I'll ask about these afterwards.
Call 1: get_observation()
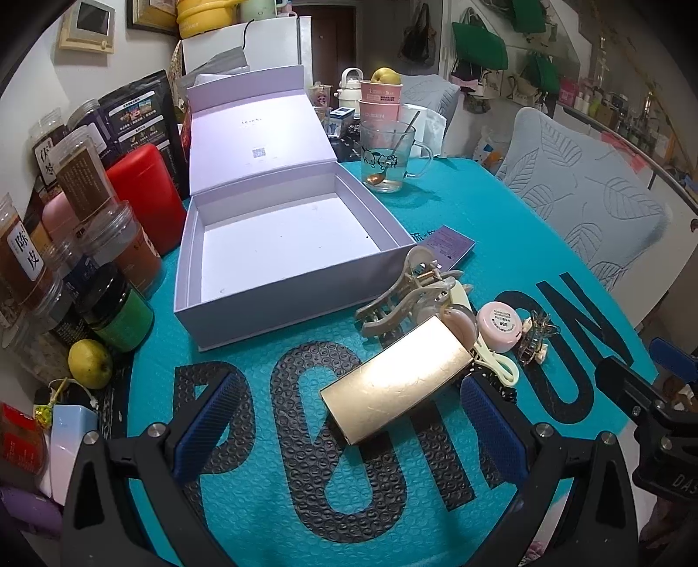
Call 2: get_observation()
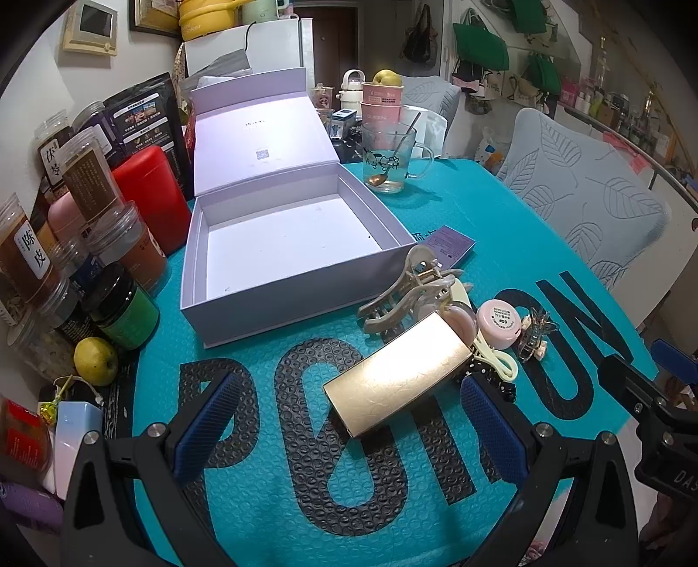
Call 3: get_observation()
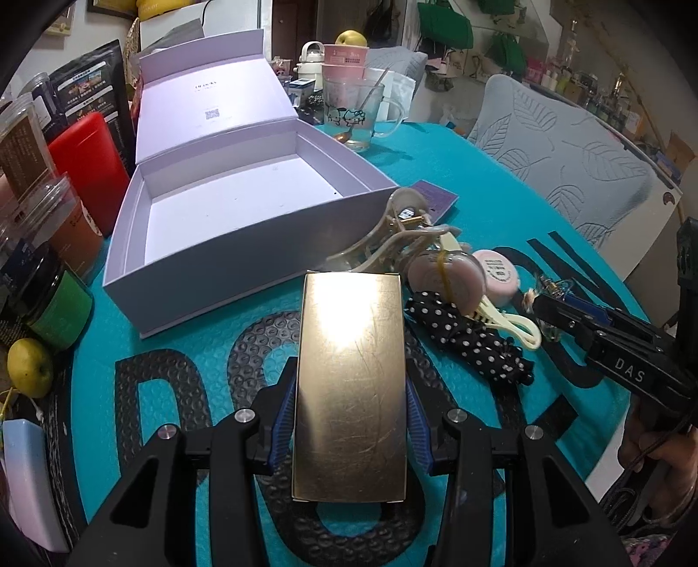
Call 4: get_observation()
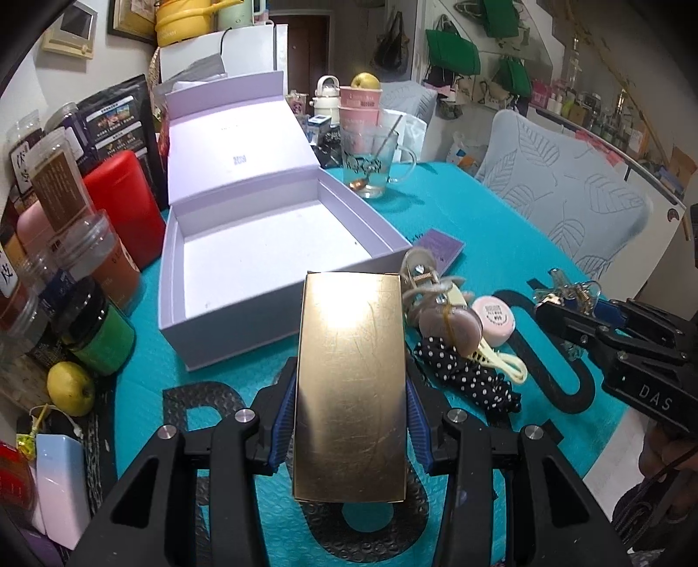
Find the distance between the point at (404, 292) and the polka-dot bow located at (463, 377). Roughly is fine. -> Approximately 8 centimetres.
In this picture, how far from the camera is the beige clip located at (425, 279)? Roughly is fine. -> The depth is 21 centimetres.
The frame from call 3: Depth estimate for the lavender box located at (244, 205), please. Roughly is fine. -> I'd say 25 centimetres.
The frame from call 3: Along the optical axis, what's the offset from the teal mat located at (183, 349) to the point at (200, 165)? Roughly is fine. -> Around 12 centimetres, I think.
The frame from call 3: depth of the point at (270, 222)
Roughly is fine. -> I'd estimate 15 centimetres.
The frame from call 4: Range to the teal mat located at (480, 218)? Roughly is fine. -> Approximately 39 centimetres.
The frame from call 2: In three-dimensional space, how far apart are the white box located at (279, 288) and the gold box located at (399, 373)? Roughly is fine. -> approx 12 centimetres
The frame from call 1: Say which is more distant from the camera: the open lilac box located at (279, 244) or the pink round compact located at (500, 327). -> The open lilac box.
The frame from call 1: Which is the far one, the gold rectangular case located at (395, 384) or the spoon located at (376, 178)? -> the spoon
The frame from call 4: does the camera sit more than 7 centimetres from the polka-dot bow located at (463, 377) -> yes
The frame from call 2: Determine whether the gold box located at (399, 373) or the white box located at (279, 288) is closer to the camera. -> Going with the gold box.
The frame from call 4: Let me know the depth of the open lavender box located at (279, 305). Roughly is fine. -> Looks like 20 centimetres.
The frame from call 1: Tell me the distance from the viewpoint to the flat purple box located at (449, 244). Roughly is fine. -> Close to 30 centimetres.
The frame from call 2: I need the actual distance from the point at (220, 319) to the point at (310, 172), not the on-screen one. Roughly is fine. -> That's roughly 26 centimetres.
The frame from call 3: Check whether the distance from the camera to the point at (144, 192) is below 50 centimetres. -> yes
